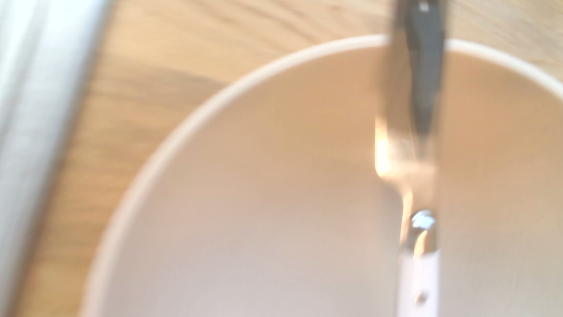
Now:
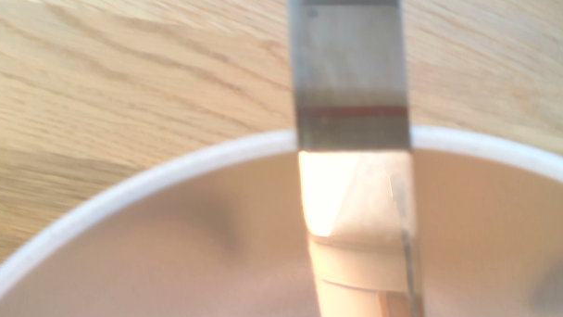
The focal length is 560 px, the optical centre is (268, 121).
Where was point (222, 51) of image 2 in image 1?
[301, 10]
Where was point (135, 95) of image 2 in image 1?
[238, 35]
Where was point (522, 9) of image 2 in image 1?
[508, 1]
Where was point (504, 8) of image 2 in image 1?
out of view
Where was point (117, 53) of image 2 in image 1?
[228, 4]
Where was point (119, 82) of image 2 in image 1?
[228, 25]
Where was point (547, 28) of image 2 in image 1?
[524, 15]
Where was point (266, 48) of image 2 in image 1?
[331, 11]
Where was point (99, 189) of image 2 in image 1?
[208, 97]
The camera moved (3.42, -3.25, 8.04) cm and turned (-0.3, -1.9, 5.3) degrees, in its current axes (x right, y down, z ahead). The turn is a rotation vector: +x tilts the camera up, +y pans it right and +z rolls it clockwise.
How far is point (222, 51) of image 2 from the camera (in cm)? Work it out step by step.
In image 1: (301, 10)
Lens distortion: small
Without the rotation = (301, 10) rotated by (0.3, 1.9, -5.3) degrees = (309, 3)
Disparity in x = 309 − 222 = 87 px
Pixels from centre = 309 − 268 = 41 px
Depth = (focal length × move right − pixels from centre × move ahead) / disparity = (560 × 3.42 − 41 × 8.04) / 87 = (1915.2 − 329.64) / 87 = 1585.56 / 87 = 18.2 cm
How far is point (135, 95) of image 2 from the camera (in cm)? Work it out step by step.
In image 1: (238, 35)
Lens distortion: small
Without the rotation = (238, 35) rotated by (0.3, 1.9, -5.3) degrees = (249, 34)
Disparity in x = 249 − 135 = 114 px
Pixels from centre = 249 − 268 = -19 px
Depth = (focal length × move right − pixels from centre × move ahead) / disparity = (560 × 3.42 − (-19) × 8.04) / 114 = (1915.2 − (-152.76)) / 114 = 2067.96 / 114 = 18.1 cm
